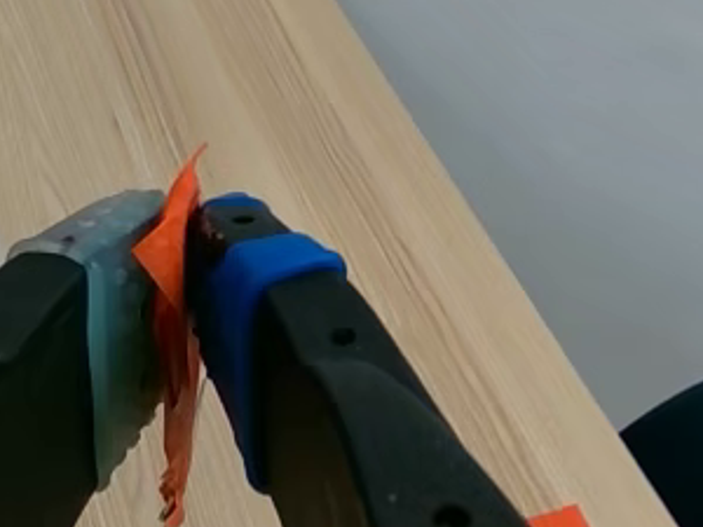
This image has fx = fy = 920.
> What is the depth separation between pixel (99, 221) and pixel (575, 347), the farther of the two (millimetres)?
1124 mm
> Range to pixel (228, 59) (millimetres)?
730 mm
> Find the depth of pixel (343, 148). In millimetres, please.
709 mm
> How far into the scene is pixel (265, 45), counting from the camera (millimetres)?
762 mm
